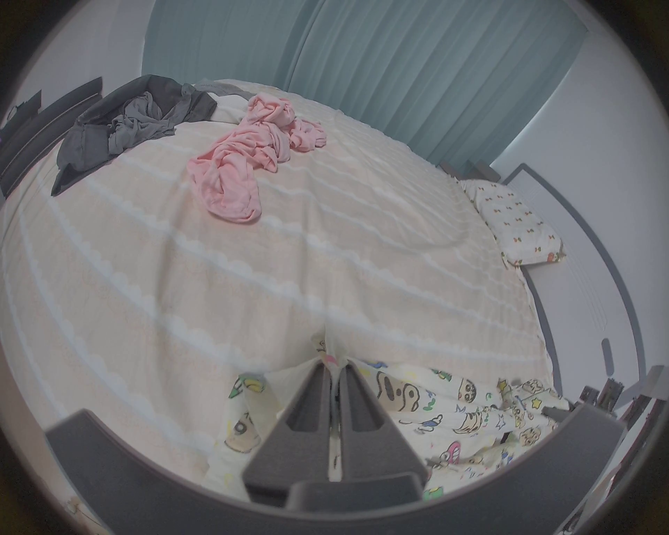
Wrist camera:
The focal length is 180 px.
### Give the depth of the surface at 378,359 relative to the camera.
About 17.6 cm from the camera.

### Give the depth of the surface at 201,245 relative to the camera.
About 16.6 cm from the camera.

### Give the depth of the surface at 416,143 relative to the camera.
About 111.6 cm from the camera.

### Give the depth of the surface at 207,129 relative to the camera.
About 29.3 cm from the camera.

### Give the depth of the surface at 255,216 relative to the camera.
About 20.7 cm from the camera.

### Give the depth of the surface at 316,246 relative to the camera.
About 21.9 cm from the camera.

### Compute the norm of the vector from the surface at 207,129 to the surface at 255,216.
Around 32.6 cm, point to point.

